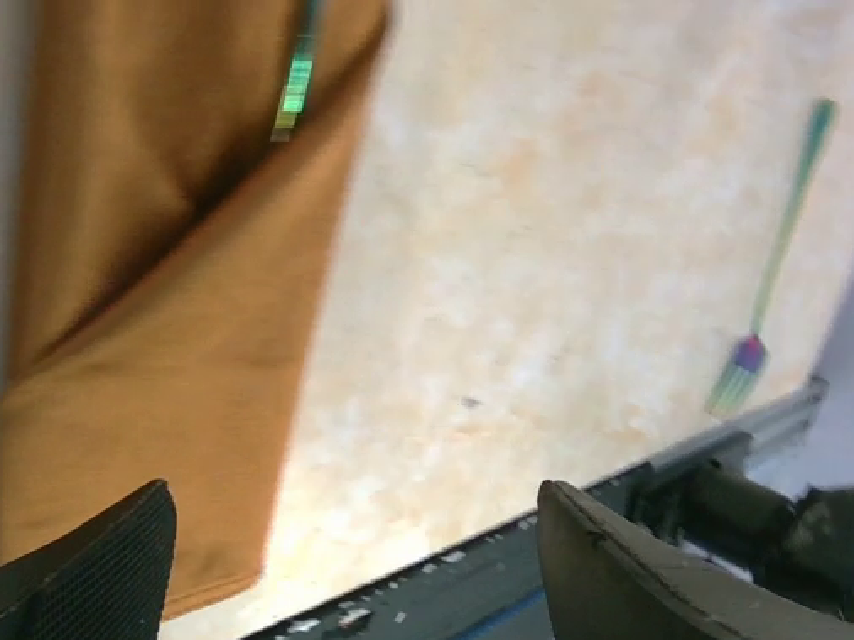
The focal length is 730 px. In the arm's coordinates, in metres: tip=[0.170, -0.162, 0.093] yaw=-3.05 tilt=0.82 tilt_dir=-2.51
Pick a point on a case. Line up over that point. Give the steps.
Case: pixel (152, 323)
Where the gripper would land: (189, 395)
Offset right in the image ≈ -0.010 m
Offset up in the image ≈ 0.023 m
Image right, in the arm's axes = (cos(yaw), sin(yaw)) = (cos(-3.05), sin(-3.05)) = (-0.996, -0.091)
Image up, in the arm's axes = (-sin(yaw), cos(yaw)) = (0.091, -0.996)
Move = offset right × image right + offset up × image up = -0.010 × (-0.996, -0.091) + 0.023 × (0.091, -0.996) = (0.012, -0.022) m
New position = tip + move = (0.170, -0.162) + (0.012, -0.022) = (0.182, -0.184) m
Distance to move = √(0.012² + (-0.022)²) = 0.025 m
Lined up before the move (within 0.02 m)? 0.025 ≥ 0.02, so no
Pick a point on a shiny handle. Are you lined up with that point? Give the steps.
Shiny handle: pixel (296, 83)
Where the gripper would land: (189, 395)
Offset right in the image ≈ 0.038 m
Offset up in the image ≈ 0.073 m
Image right, in the arm's axes = (cos(yaw), sin(yaw)) = (cos(-3.05), sin(-3.05)) = (-0.996, -0.091)
Image up, in the arm's axes = (-sin(yaw), cos(yaw)) = (0.091, -0.996)
Move = offset right × image right + offset up × image up = 0.038 × (-0.996, -0.091) + 0.073 × (0.091, -0.996) = (-0.031, -0.076) m
New position = tip + move = (0.170, -0.162) + (-0.031, -0.076) = (0.139, -0.238) m
Distance to move = √((-0.031)² + (-0.076)²) = 0.082 m
Lined up (within 0.02 m)? 0.082 ≥ 0.02, so no
